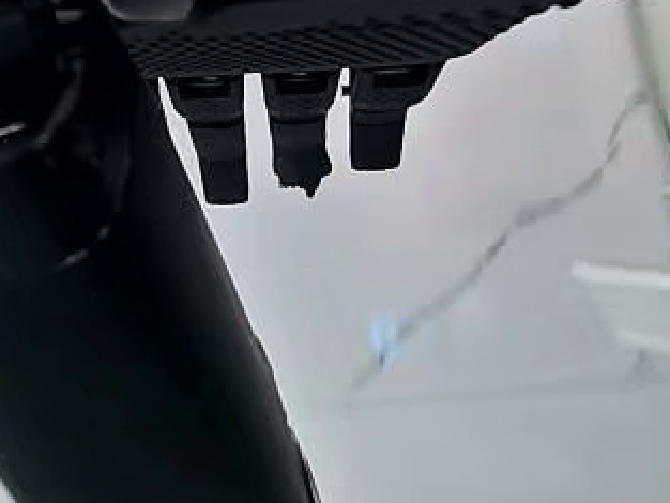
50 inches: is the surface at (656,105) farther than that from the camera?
no

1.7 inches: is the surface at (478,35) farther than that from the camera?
yes

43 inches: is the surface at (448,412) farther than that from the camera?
no

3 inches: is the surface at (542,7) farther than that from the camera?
no

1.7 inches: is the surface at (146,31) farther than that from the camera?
yes

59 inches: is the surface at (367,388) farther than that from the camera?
no

